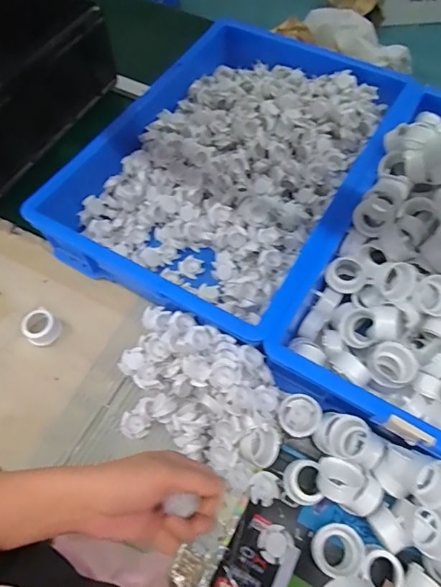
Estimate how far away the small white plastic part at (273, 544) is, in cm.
51.6
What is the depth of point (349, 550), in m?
0.486
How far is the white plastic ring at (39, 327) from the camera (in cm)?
65.2
